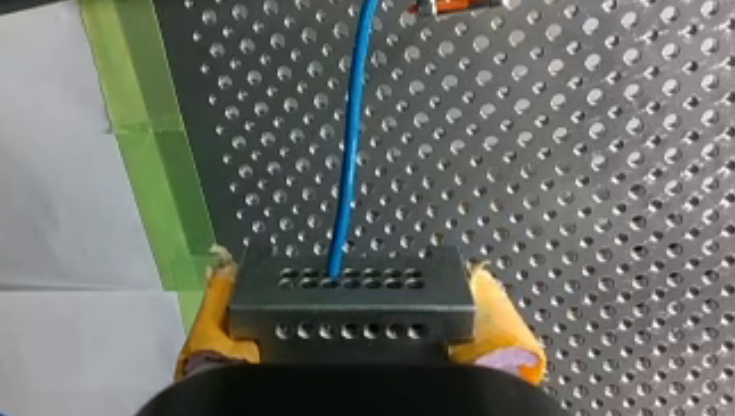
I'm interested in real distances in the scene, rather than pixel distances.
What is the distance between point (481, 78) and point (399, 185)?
0.279 ft

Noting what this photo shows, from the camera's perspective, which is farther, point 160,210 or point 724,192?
point 160,210

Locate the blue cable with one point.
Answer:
(356, 103)

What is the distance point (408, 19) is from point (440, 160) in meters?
0.088

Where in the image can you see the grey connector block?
(356, 283)

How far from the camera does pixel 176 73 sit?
17.04 inches

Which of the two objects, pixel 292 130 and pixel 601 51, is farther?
pixel 292 130

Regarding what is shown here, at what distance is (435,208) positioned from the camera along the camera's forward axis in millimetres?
444

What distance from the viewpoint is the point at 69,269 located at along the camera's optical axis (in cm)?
50.7

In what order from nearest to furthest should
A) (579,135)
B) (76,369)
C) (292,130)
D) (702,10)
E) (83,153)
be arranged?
1. (702,10)
2. (579,135)
3. (292,130)
4. (83,153)
5. (76,369)

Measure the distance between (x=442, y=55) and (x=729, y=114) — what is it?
0.163 meters

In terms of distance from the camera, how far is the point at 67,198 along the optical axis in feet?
1.583

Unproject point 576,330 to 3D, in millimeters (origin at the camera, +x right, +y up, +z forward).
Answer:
(137, -80, 457)

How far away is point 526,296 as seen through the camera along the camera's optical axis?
453 mm

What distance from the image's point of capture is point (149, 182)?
0.465 m

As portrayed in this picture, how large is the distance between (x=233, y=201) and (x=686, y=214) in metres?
0.283

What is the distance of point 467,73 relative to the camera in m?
0.405

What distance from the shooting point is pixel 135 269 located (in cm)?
49.4

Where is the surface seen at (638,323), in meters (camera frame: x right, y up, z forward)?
(0.173, -0.074, 0.448)
